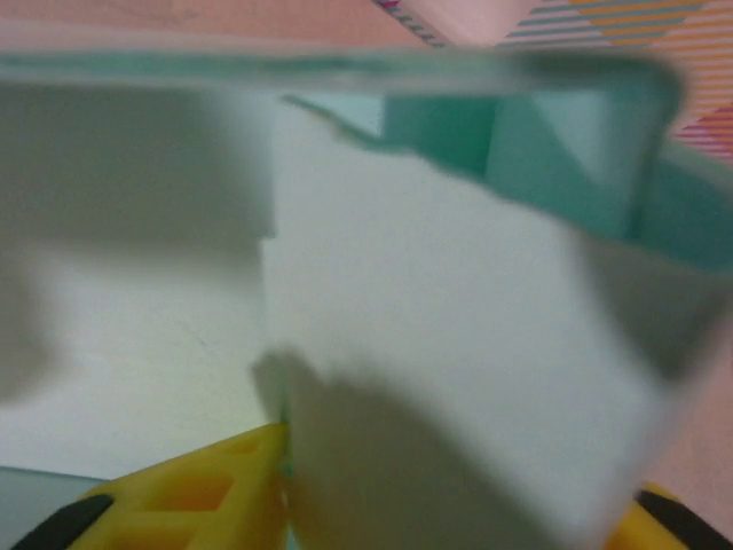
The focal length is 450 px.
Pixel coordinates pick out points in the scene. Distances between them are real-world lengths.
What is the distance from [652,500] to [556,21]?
38.7 centimetres

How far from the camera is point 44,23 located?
22.7 centimetres

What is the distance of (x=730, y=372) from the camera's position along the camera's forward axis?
1.466 feet

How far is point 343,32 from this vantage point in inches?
12.83

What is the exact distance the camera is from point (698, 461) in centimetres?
37.8

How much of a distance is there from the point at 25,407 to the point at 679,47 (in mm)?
466

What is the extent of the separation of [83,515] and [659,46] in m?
0.443

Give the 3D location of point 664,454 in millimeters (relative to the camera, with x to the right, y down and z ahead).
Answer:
(245, 143, 360)

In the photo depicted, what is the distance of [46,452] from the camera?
0.565ft

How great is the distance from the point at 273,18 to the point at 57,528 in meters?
0.316

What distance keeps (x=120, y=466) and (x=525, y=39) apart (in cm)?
40.5

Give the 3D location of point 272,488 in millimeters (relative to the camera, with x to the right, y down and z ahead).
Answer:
(-15, 37, 78)

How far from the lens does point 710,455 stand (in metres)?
0.390

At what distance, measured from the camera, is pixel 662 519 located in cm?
5.7

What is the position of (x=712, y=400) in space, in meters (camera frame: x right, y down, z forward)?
(0.329, 0.116, 0.416)

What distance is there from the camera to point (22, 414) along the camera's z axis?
17.0 centimetres

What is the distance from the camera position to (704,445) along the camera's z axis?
1.279 feet
